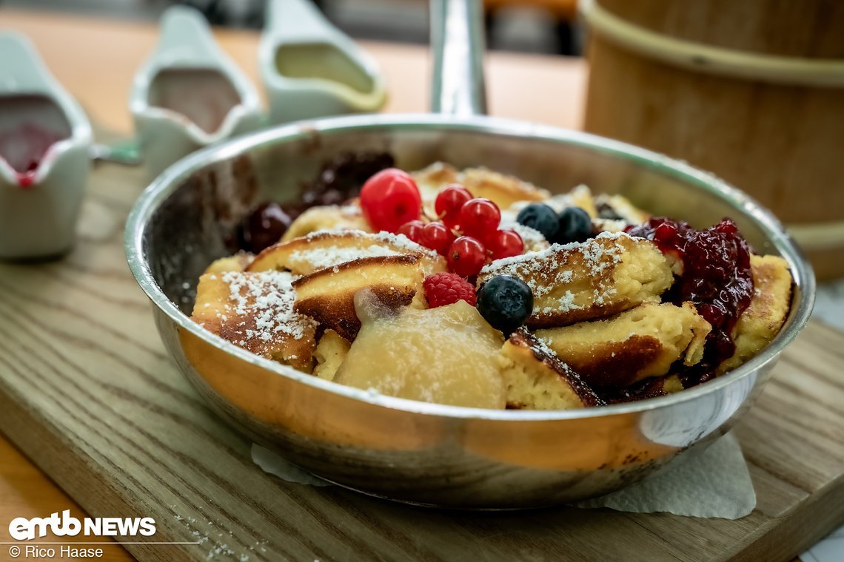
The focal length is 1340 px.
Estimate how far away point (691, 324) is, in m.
0.368
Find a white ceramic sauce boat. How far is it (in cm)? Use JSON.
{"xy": [189, 94], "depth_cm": 58.1}
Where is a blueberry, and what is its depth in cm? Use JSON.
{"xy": [506, 302], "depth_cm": 36.1}
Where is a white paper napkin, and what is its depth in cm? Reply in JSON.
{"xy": [657, 491], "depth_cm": 38.3}
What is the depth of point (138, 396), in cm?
41.4
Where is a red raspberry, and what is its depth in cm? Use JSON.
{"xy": [447, 290], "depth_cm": 38.0}
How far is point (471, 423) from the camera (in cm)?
33.0
